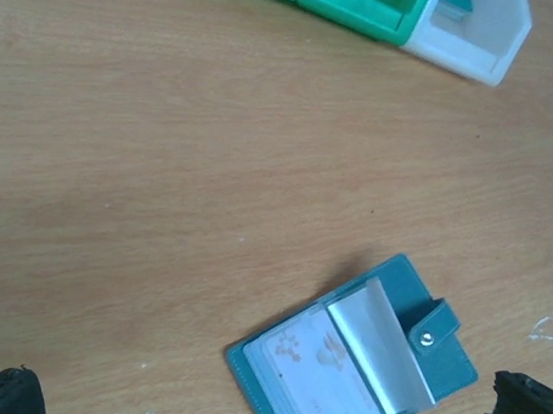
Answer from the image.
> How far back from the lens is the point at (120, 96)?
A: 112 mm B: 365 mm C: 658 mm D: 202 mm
B
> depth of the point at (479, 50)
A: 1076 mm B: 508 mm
B
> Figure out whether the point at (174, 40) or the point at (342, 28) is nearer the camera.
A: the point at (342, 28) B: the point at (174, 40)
B
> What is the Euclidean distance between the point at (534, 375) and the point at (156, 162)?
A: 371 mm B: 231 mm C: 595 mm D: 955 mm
A
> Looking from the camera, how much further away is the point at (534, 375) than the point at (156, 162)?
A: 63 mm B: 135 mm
A
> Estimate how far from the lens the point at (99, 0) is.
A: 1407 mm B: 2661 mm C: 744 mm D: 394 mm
D
